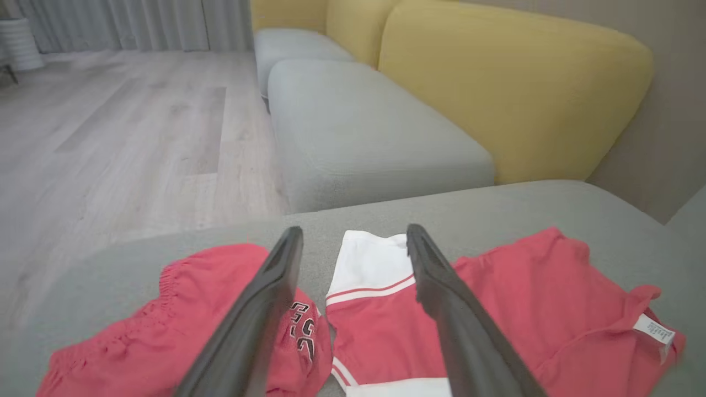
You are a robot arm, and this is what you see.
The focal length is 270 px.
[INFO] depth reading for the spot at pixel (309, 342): 25.2 centimeters.
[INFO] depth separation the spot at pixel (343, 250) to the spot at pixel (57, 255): 38.4 centimeters.
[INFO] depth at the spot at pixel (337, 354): 26.3 centimeters.
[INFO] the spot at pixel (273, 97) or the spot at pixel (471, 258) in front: The spot at pixel (471, 258).
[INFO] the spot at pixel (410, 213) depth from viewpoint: 47.6 centimeters.
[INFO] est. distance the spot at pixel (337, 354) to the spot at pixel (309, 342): 3.3 centimeters.
